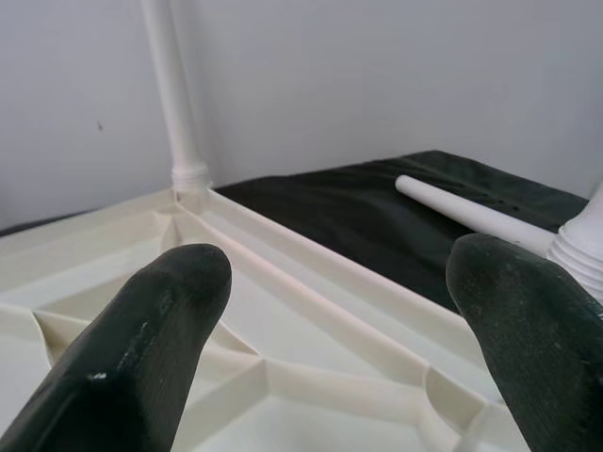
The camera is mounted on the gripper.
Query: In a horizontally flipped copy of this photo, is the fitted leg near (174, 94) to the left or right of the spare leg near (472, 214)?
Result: right
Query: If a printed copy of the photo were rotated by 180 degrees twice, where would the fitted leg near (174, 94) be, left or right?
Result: left
